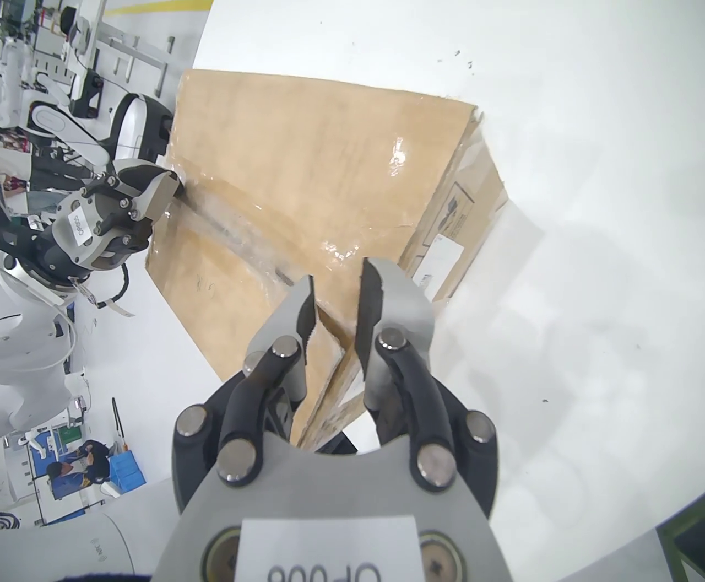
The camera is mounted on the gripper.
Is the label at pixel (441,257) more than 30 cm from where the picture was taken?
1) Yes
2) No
2
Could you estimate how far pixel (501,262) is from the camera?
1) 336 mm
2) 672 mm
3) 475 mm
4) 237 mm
4
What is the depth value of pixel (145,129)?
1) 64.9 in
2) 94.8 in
1
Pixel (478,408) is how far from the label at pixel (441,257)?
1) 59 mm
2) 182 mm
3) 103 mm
2
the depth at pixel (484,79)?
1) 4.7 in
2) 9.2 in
2
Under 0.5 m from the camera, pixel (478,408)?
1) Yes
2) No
1
